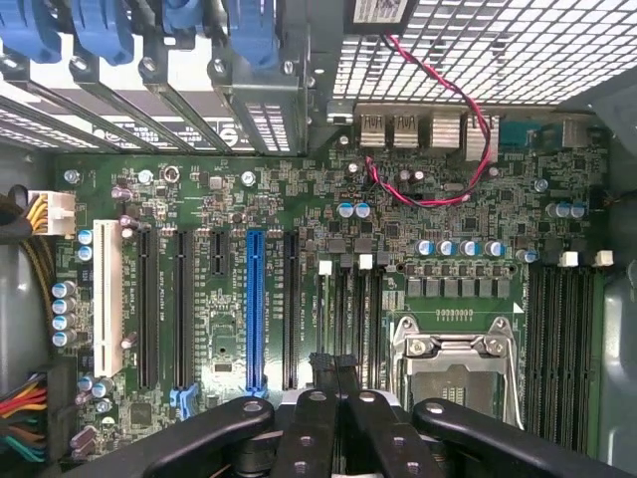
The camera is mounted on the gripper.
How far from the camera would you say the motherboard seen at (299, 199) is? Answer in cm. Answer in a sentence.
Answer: From the lens, the motherboard seen at (299, 199) is about 22.7 cm away.
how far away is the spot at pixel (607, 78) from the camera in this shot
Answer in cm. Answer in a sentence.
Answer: The camera is separated from the spot at pixel (607, 78) by 15.6 cm.
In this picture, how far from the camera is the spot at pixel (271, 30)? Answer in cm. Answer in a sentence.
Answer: Looking through the camera, the spot at pixel (271, 30) is about 10.1 cm away.
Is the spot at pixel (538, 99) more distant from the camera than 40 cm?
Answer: no
